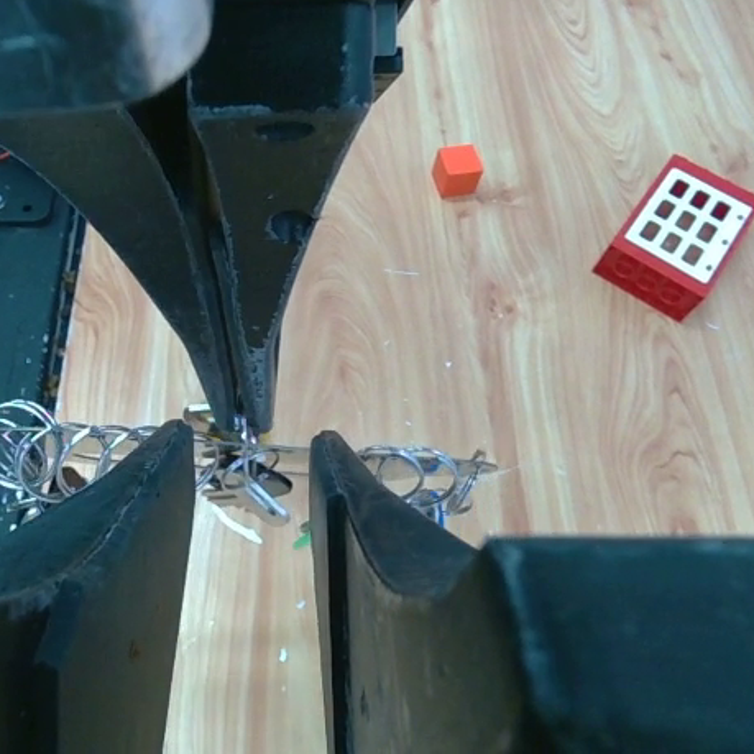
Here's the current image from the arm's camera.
- gripper aperture needed for the red toy brick located at (679, 237)? Give it in cm. Just the number.
= 6.2
